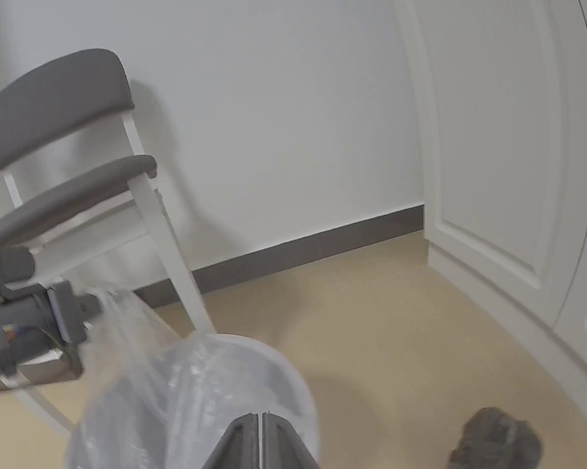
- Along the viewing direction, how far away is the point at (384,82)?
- Roughly 720 millimetres
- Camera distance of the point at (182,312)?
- Roughly 721 millimetres
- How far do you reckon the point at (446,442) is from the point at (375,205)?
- Roughly 693 millimetres
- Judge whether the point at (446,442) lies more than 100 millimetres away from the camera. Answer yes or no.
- Yes
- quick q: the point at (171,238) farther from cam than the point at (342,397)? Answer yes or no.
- No
